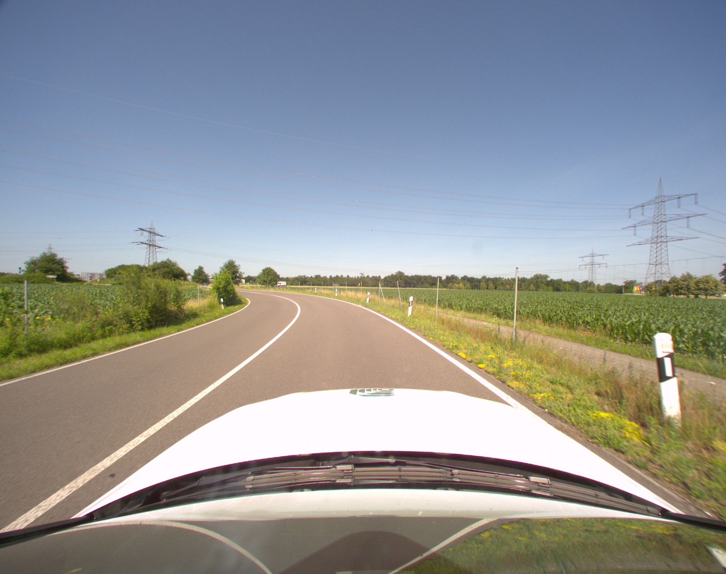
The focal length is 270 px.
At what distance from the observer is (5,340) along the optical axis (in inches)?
263

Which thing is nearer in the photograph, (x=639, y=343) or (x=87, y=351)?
(x=87, y=351)

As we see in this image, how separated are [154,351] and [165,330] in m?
4.11

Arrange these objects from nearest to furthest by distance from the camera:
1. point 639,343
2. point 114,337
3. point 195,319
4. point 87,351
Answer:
point 87,351 → point 114,337 → point 639,343 → point 195,319

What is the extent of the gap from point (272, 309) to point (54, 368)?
562 inches

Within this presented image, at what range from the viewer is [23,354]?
6.74 metres

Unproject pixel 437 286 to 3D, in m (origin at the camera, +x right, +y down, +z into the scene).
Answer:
(3.08, 0.04, 12.00)

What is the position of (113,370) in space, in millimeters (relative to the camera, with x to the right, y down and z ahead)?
(-5340, 1747, 5686)

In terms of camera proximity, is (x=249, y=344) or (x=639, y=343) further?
(x=639, y=343)

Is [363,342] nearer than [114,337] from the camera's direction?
Yes

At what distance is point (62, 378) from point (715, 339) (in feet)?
56.2

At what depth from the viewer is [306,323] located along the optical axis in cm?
1168

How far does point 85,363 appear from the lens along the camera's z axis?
6.32 m

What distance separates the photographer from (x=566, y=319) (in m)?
13.0

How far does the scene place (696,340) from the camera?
8347mm

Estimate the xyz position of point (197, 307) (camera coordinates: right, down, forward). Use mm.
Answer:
(-10156, 1286, 16125)

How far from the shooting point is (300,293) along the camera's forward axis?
45203 mm

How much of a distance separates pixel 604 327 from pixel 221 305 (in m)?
22.4

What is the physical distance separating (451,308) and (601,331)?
39.9 ft

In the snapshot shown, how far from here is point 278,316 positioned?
1520 cm

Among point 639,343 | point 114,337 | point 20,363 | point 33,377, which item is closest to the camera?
point 33,377

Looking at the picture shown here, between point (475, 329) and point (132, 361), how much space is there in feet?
29.2

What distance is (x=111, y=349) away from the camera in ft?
25.2
